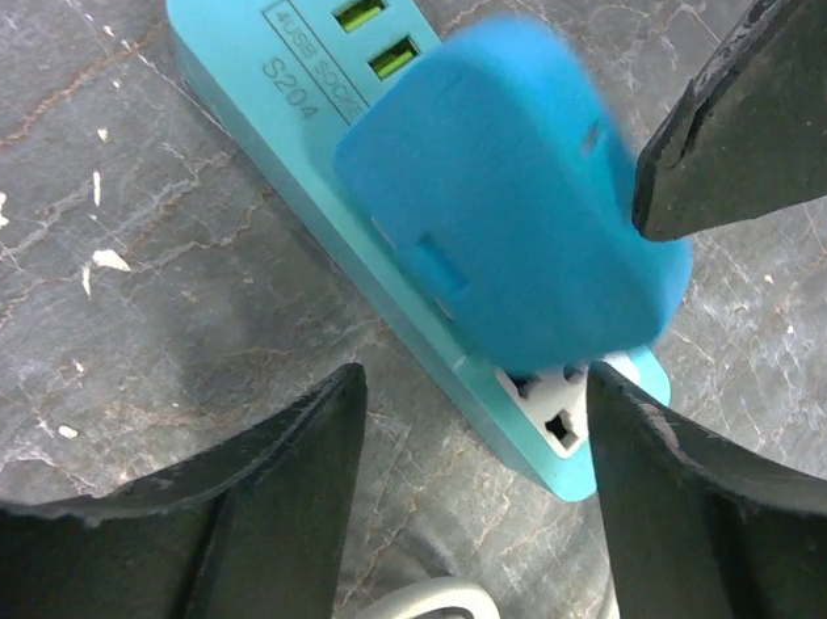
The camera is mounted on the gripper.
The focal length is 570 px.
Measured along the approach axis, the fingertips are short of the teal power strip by 4 centimetres.
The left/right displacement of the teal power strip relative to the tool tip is 4 centimetres to the left.
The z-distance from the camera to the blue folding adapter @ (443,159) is 10 centimetres.
